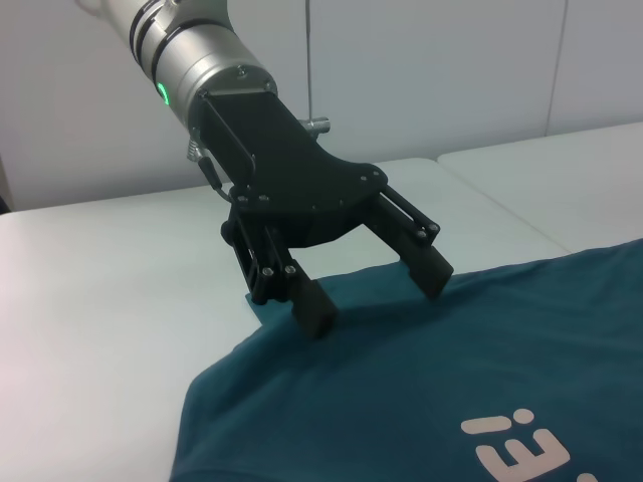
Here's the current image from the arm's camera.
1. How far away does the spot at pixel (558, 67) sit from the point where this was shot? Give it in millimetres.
908
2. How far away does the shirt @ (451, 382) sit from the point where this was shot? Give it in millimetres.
467
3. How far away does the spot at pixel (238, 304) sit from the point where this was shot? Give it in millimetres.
570
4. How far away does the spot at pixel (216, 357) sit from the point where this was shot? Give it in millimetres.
502
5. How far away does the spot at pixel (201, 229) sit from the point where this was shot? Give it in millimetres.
708
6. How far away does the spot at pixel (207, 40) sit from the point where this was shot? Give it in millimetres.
360
